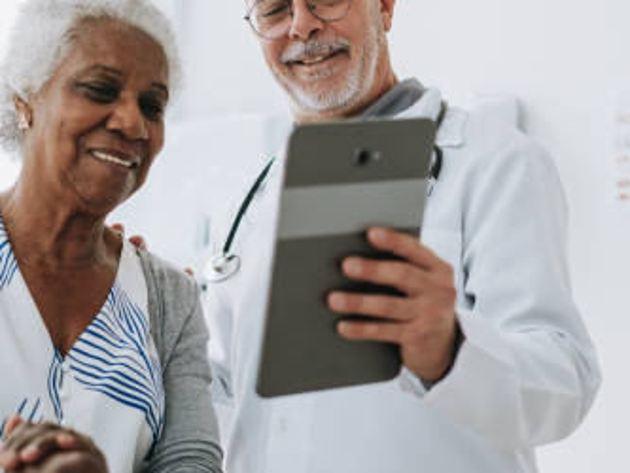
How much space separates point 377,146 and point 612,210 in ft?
4.66

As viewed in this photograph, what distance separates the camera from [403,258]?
1.04 m

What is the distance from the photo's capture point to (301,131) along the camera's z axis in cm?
95

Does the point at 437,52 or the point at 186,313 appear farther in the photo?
the point at 437,52

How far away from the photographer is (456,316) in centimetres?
115

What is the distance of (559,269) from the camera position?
4.82ft

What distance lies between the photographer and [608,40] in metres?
2.38

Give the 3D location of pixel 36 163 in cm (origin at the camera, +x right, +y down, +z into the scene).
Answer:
(-33, -9, 140)

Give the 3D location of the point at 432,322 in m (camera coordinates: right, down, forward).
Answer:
(0.11, 0.08, 1.08)

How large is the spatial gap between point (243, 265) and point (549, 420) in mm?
600

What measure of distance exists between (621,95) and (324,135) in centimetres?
152

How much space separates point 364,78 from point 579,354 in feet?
1.87

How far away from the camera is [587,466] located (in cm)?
230

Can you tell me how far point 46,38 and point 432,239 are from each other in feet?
1.81

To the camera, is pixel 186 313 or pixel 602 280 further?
pixel 602 280

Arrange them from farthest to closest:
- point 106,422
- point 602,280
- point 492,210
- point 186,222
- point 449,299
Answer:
point 186,222 → point 602,280 → point 492,210 → point 106,422 → point 449,299

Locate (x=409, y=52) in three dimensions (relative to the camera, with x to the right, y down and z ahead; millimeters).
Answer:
(215, -420, 2679)

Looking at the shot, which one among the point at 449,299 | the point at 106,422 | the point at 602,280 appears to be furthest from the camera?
the point at 602,280

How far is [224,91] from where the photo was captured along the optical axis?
10.1 feet

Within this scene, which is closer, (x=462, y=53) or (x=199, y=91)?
(x=462, y=53)

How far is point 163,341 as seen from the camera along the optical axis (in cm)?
143

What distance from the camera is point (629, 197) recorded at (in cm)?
232

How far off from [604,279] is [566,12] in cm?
56
